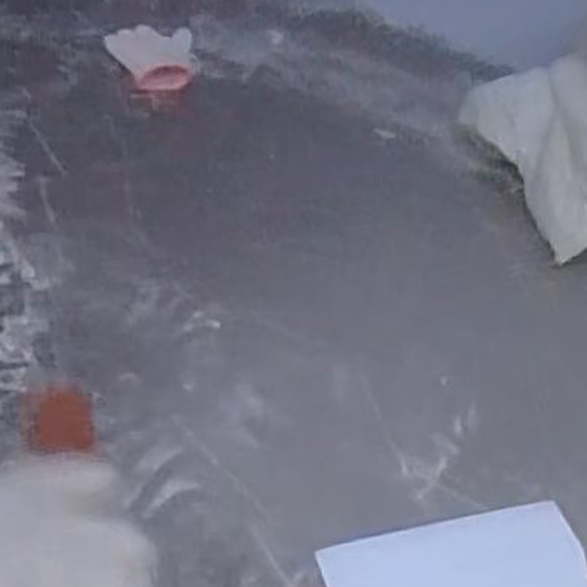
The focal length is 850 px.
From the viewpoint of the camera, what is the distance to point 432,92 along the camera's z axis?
1.252 meters

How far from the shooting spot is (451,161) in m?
1.033

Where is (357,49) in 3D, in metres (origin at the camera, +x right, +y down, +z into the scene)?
(0.091, -0.349, 1.213)

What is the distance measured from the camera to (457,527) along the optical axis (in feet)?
2.083

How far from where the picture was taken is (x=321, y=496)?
25.73 inches

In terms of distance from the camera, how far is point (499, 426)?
0.725m

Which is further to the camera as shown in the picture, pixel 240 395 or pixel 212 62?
pixel 212 62

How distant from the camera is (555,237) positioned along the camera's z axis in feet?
2.992

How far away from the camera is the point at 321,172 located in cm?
100.6

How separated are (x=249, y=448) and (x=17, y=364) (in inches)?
8.35

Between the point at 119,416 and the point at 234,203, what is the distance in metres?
0.307

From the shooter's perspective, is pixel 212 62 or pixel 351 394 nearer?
pixel 351 394

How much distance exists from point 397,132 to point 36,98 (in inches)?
18.22

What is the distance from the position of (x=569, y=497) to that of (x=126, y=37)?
847 millimetres

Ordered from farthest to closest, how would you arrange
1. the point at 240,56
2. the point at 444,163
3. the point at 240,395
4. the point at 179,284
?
the point at 240,56, the point at 444,163, the point at 179,284, the point at 240,395

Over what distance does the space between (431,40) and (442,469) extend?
696 mm

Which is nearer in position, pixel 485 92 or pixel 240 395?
pixel 240 395

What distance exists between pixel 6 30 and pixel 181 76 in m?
0.298

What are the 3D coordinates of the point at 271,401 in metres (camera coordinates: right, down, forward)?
(-0.019, 0.092, 0.719)

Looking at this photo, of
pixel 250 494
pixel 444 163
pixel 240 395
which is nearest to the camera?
pixel 250 494

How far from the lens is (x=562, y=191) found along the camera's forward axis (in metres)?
0.934

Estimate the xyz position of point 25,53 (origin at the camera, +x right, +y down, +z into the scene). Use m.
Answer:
(-0.368, -0.329, 1.157)

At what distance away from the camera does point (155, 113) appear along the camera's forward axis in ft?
3.456
